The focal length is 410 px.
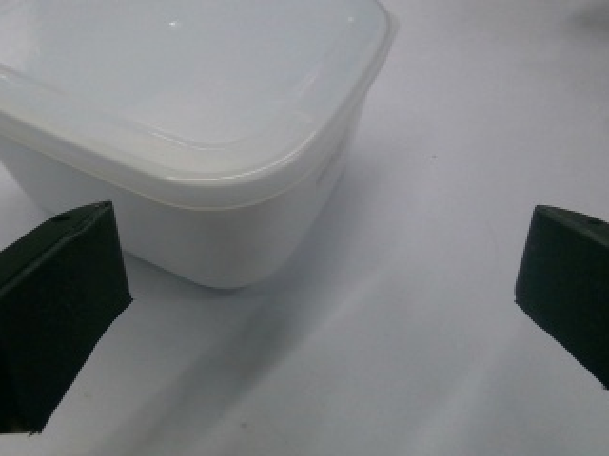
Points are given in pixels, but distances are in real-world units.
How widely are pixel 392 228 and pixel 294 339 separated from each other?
2.49 inches

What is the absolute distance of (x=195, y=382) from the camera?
13.0 centimetres

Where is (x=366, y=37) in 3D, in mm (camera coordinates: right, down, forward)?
(21, -64, 139)

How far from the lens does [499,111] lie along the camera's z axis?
225 millimetres

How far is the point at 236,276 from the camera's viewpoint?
14.3cm

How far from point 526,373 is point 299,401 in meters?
0.08

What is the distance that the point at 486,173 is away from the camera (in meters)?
0.20

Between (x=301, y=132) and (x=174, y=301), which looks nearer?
(x=301, y=132)

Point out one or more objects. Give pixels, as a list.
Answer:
- container [177,124]

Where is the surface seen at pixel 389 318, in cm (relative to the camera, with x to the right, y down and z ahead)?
(3.0, 3.2, 14.8)

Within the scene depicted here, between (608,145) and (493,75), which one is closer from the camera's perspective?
(608,145)

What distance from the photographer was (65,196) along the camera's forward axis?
0.454ft

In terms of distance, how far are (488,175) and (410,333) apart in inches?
3.65

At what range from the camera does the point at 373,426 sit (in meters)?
0.13

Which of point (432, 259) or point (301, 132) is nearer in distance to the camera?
point (301, 132)

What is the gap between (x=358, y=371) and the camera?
0.446 feet

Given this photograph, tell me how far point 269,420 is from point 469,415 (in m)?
0.06

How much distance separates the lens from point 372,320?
5.80 inches
